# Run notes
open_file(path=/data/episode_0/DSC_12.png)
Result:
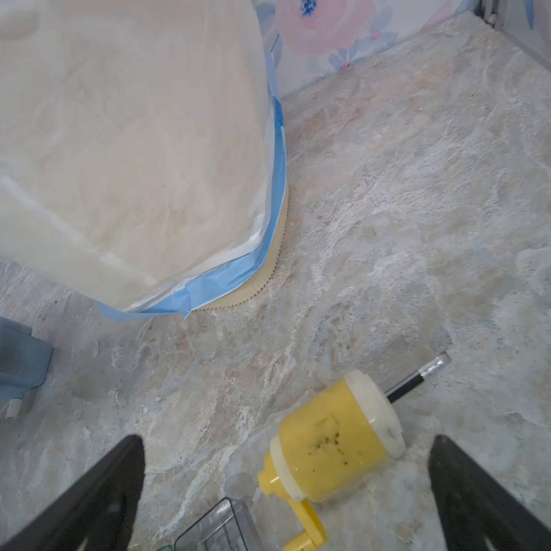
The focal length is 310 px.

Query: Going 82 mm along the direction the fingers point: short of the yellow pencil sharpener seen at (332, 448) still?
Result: nope
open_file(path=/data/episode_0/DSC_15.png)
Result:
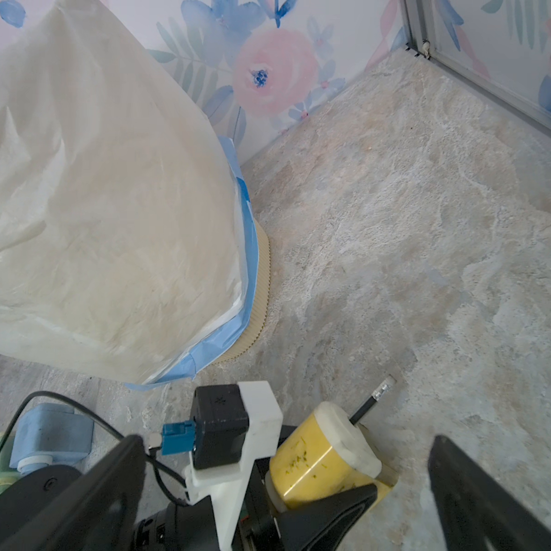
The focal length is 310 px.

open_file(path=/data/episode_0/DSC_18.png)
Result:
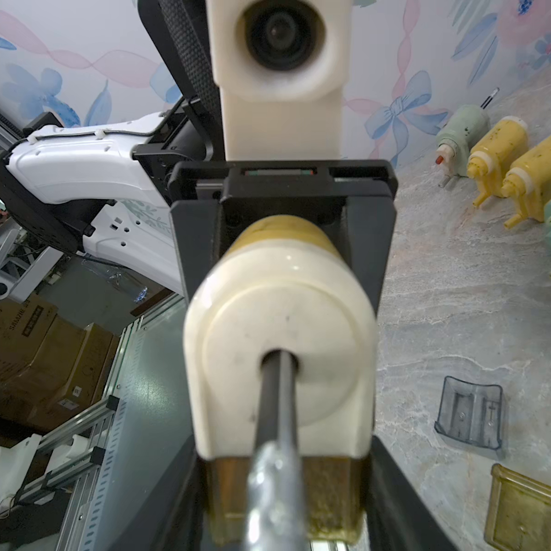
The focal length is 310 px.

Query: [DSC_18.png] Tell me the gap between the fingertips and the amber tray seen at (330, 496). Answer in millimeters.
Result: approximately 20 mm
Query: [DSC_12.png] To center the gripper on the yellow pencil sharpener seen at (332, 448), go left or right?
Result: right
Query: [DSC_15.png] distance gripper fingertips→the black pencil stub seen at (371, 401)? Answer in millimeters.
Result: approximately 192 mm
